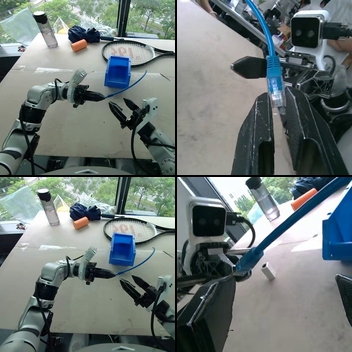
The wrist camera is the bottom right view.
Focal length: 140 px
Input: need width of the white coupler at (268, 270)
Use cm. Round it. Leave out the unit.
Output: 2
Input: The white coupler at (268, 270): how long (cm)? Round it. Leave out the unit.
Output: 4
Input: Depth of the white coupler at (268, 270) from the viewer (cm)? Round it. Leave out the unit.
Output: 32
